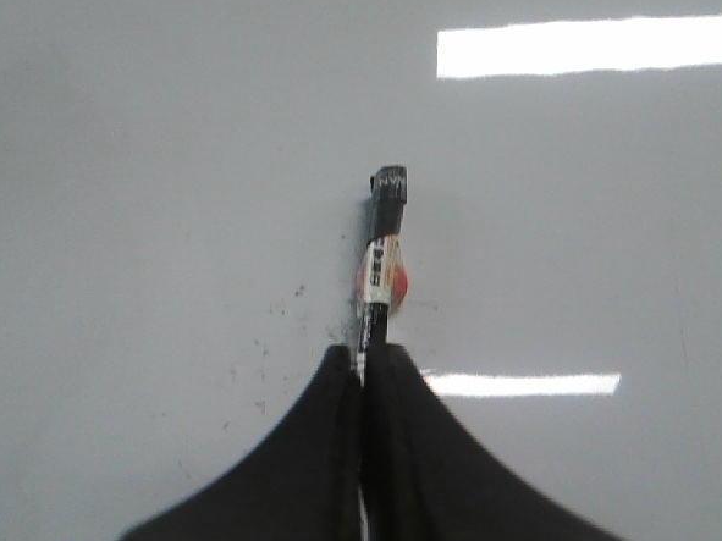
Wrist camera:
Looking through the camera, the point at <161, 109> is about 15.2 inches away.
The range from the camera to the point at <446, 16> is 15.6 inches.
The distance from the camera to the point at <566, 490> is 12.9 inches.
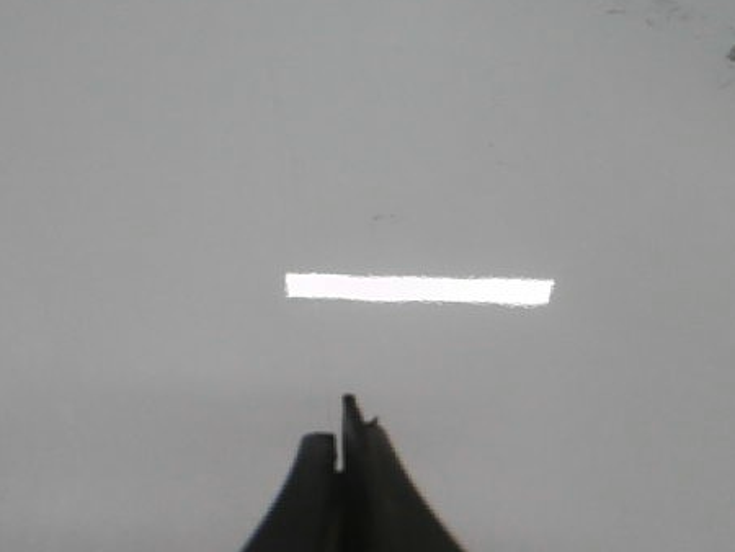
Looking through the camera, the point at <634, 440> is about 12.9 inches away.
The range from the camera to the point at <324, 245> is 13.0 inches.
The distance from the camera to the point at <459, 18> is 13.3 inches.
